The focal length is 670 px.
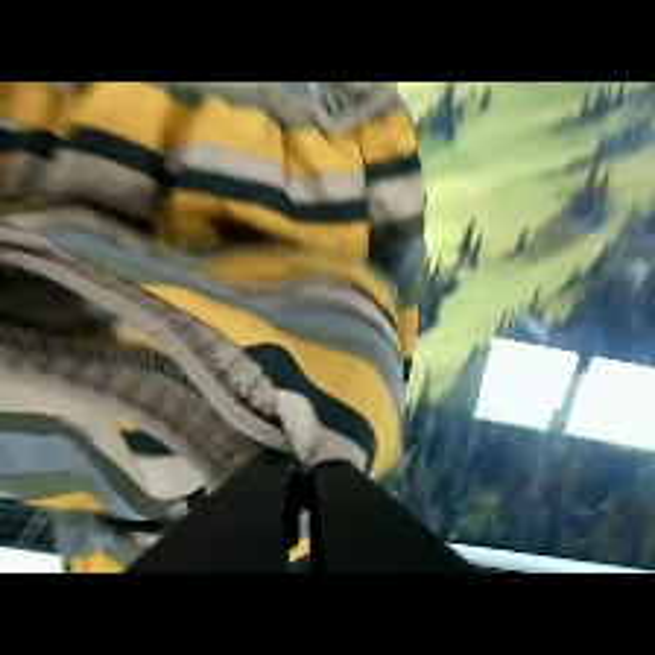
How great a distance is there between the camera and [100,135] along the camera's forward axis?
0.355 m

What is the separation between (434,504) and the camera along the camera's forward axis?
1.463ft

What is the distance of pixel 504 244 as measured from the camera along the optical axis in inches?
16.66

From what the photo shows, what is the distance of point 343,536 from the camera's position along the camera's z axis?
4.32 inches

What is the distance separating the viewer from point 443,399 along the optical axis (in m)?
0.435

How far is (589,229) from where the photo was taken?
0.428 m

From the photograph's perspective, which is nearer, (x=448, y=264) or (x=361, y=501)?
(x=361, y=501)

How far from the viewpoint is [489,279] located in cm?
42.5

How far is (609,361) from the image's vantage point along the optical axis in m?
0.443

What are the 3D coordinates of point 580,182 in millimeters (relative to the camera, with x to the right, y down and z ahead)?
(185, -114, 423)

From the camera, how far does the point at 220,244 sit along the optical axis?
1.202ft

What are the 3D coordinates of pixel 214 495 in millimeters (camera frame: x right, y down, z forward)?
(-13, 25, 126)

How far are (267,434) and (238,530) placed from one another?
43 mm

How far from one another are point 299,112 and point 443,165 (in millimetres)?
98

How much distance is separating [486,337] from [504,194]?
0.090 metres

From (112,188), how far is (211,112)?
0.067 m

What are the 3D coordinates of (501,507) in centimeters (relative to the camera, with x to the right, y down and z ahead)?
(14.5, 9.5, 44.9)

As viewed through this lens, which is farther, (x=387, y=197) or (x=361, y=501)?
(x=387, y=197)

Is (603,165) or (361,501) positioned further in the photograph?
(603,165)

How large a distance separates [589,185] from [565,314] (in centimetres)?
8.1

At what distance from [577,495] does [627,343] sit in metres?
0.107
